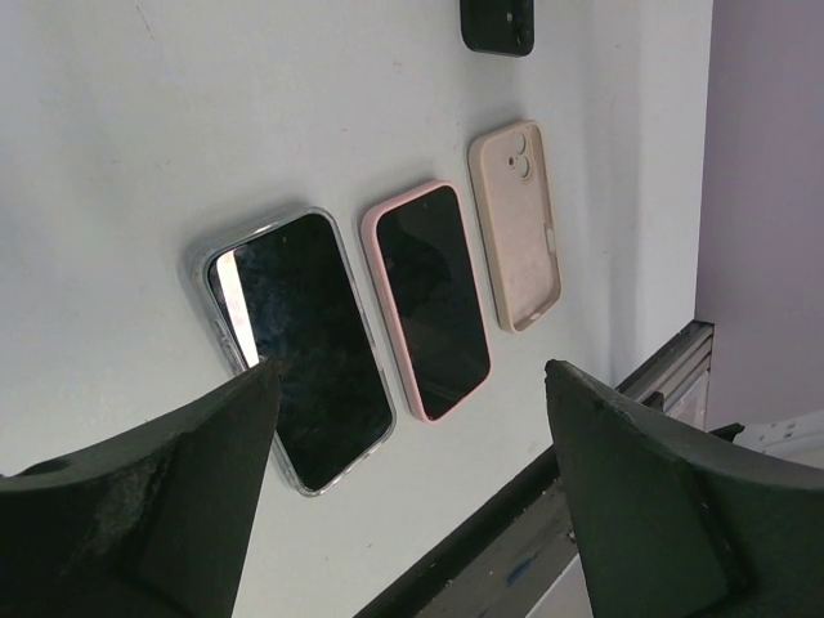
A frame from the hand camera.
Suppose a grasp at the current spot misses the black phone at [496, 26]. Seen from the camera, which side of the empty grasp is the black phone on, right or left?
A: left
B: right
B

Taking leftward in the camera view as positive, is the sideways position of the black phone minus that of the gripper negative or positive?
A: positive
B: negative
B

